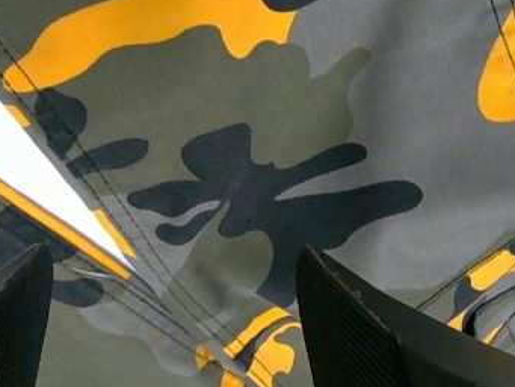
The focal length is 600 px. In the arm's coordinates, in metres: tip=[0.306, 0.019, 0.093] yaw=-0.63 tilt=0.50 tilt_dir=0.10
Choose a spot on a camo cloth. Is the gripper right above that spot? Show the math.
Camo cloth: at (260, 35)
Going straight down, the gripper lands at: (94, 136)
Error right in the picture: about 0.060 m
Error up in the picture: about 0.029 m
Picture right, in the arm's axes = (cos(yaw), sin(yaw)) = (cos(-0.63), sin(-0.63)) = (0.808, -0.589)
Picture up, in the arm's axes = (-sin(yaw), cos(yaw)) = (0.589, 0.808)
Move = error right * picture right + error up * picture up = 0.060 * (0.808, -0.589) + 0.029 * (0.589, 0.808) = (0.066, -0.012) m
New position = tip + move = (0.306, 0.019) + (0.066, -0.012) = (0.372, 0.007) m
Distance to move = sqrt(0.066^2 + (-0.012)^2) = 0.067 m
Lined up (within 0.02 m)? 0.067 >= 0.02, so no
